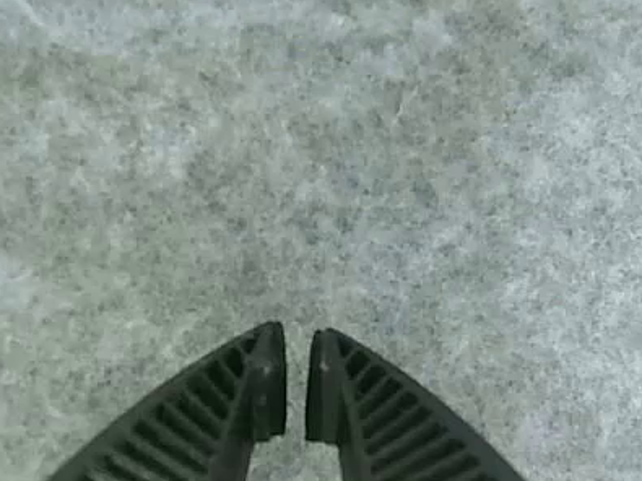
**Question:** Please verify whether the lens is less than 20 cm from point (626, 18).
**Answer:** yes

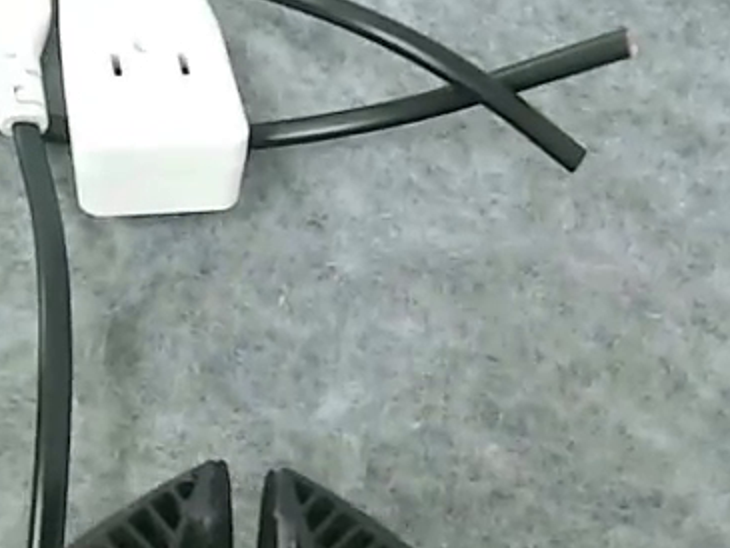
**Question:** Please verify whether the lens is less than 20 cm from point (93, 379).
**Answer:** yes

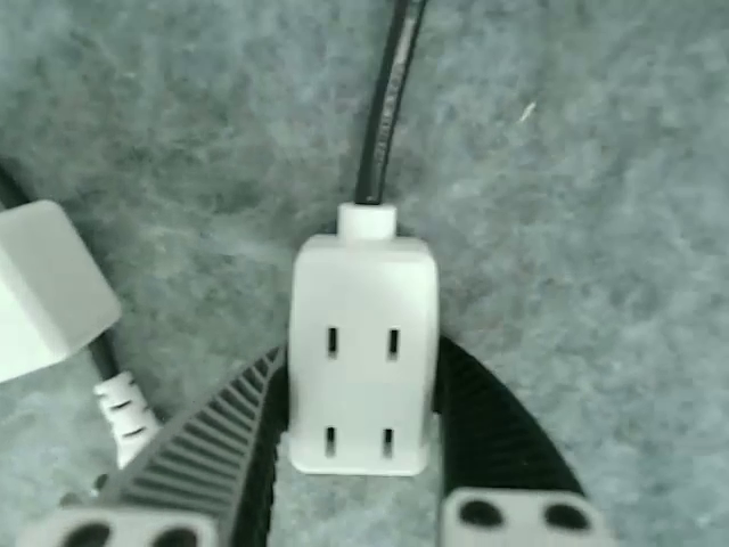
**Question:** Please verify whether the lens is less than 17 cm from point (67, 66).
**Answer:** yes

